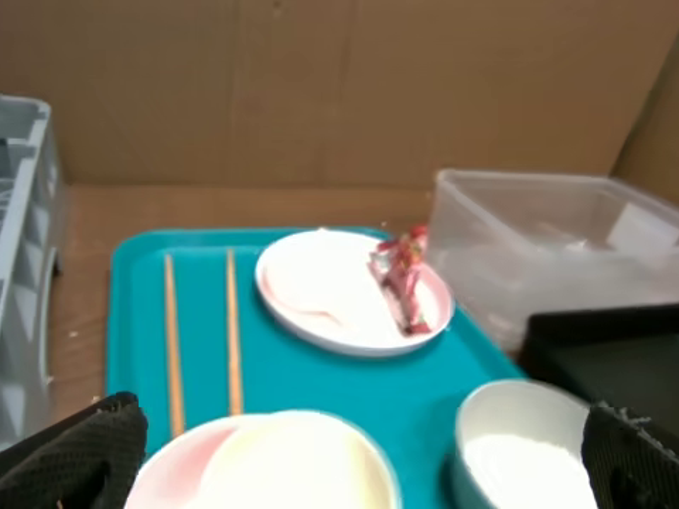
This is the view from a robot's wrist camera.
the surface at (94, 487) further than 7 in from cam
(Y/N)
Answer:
N
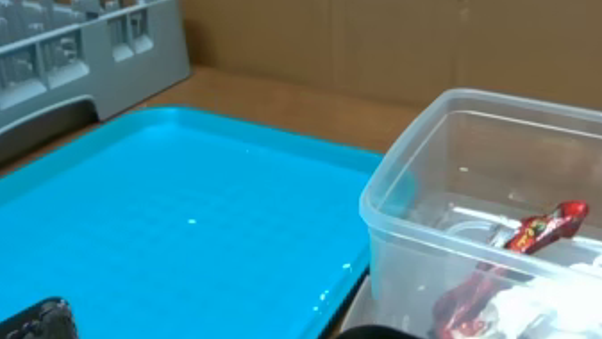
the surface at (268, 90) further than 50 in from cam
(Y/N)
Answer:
N
